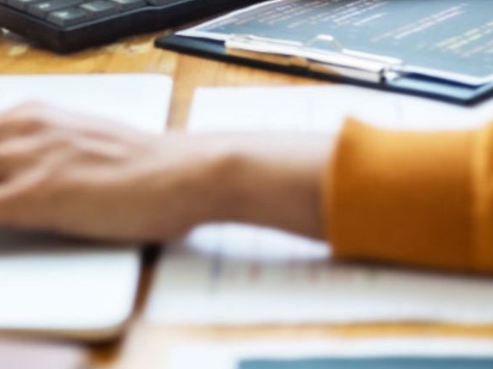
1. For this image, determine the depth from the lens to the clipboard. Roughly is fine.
roughly 1088 mm
